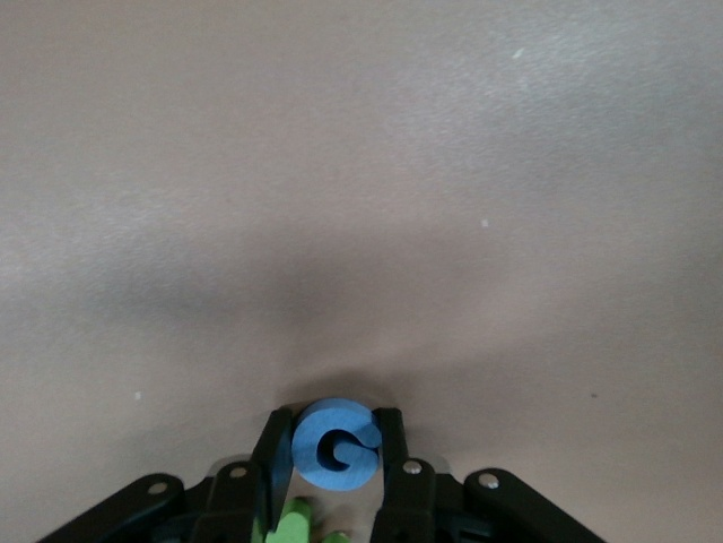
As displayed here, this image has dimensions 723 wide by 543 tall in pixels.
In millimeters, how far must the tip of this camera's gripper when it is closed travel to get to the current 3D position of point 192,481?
57

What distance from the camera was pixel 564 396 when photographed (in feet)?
0.497

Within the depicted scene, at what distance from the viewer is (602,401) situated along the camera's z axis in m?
0.151

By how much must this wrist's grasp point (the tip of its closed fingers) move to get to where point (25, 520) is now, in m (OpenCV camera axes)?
(-0.122, 0.037, 0.006)

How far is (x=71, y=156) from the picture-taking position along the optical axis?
0.477ft

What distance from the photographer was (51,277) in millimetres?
153

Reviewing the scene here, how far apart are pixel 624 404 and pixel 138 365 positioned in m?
0.173

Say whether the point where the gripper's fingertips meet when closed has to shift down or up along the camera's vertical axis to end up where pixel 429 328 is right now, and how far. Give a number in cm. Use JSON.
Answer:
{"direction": "up", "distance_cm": 4.1}

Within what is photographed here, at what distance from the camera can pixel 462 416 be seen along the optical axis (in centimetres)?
15.5

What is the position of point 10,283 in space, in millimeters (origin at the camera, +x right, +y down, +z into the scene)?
(-126, 4, 154)

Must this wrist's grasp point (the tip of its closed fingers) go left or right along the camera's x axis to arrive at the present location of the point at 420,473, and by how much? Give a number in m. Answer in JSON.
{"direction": "right", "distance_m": 0.026}

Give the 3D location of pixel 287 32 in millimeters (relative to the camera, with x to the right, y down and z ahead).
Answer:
(-24, -76, 136)

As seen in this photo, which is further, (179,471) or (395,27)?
(179,471)

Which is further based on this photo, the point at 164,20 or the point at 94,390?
the point at 94,390

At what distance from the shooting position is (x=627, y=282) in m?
0.144

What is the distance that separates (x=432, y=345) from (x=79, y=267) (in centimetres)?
12.6

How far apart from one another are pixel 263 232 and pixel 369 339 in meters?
0.051

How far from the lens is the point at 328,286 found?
0.149 metres

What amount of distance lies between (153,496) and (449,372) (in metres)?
0.095

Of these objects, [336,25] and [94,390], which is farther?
[94,390]

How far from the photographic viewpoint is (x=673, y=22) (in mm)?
131

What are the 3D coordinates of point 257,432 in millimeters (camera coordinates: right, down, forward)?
(-39, 58, 159)

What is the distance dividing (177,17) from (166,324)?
0.101 meters

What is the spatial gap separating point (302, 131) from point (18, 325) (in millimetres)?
124

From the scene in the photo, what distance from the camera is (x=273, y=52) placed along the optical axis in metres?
0.137
